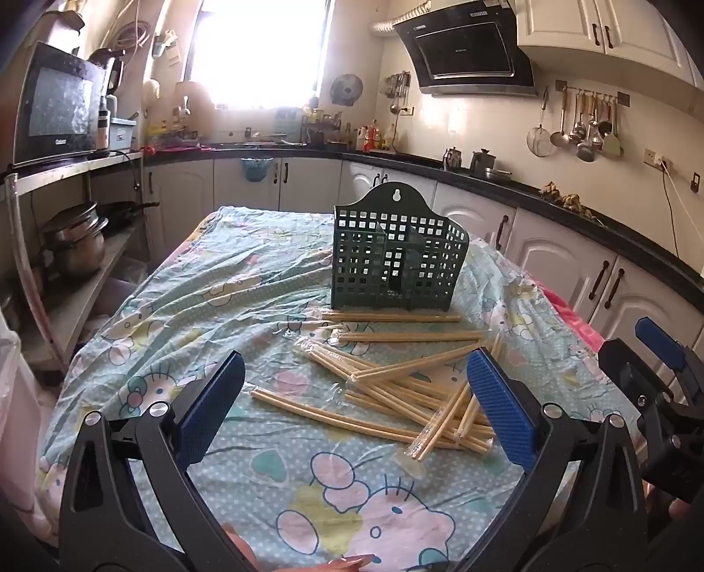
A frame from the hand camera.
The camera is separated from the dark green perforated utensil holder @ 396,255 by 338 mm.
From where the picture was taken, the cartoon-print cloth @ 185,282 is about 349 mm away.
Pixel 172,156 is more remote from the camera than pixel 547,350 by 824 mm.
